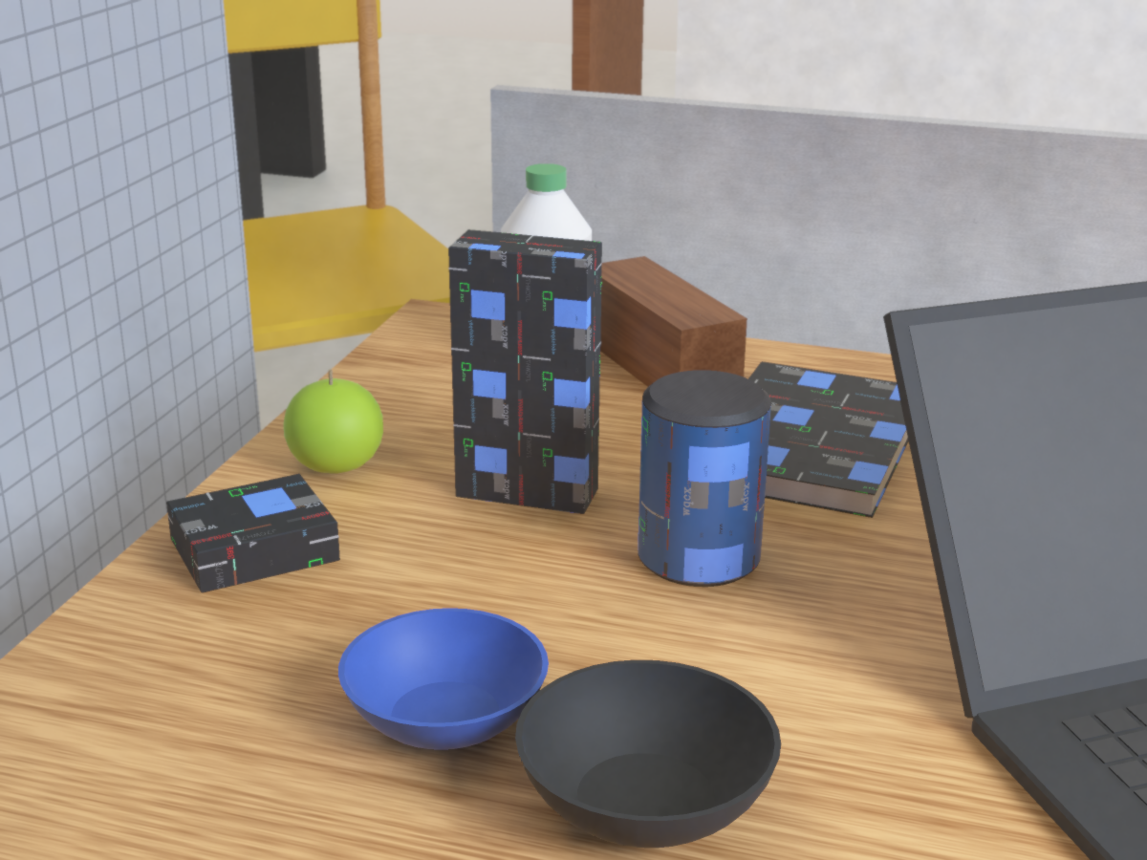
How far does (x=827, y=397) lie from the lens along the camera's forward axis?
1108 millimetres

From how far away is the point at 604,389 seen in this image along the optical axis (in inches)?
45.73

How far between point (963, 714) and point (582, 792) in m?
0.208

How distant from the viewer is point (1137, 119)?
2.393 meters

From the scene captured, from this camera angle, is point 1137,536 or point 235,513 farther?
point 235,513

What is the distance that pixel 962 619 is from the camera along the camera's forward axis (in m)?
0.778

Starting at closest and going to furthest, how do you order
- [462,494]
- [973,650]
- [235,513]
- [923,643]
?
1. [973,650]
2. [923,643]
3. [235,513]
4. [462,494]

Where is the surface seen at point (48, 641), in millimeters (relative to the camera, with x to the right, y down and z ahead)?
(-288, 116, 846)

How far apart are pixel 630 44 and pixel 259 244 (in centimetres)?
125.8

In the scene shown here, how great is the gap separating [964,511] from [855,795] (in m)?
0.158

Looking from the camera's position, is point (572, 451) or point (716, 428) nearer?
point (716, 428)

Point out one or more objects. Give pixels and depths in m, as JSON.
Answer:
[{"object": "box", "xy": [252, 532], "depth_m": 0.902}, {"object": "can", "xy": [703, 477], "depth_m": 0.868}]

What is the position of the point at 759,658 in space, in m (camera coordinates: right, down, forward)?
(0.101, 0.124, 0.836)

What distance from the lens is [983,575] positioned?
78.5 cm

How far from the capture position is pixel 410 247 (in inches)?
81.02

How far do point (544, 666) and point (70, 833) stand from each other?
234 millimetres

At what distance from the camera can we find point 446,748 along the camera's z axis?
0.746 meters

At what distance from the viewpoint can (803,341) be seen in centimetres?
150.7
